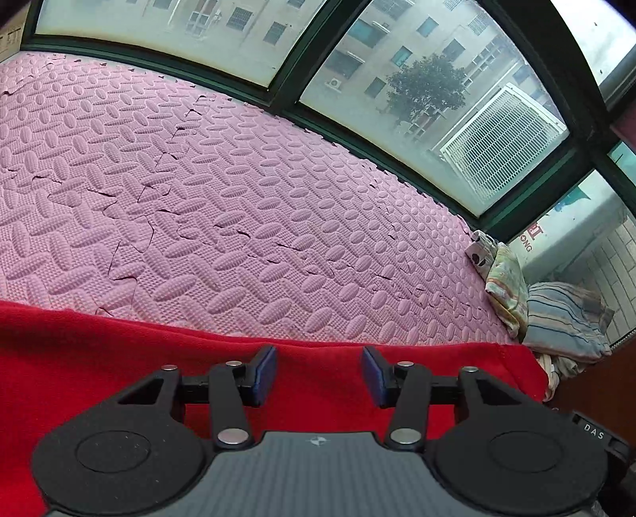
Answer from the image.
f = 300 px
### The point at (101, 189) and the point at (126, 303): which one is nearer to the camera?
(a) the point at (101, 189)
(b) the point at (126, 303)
b

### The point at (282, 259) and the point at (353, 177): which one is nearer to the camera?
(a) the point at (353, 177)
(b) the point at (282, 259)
b

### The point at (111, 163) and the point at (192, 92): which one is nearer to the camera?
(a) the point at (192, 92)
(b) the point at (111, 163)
b

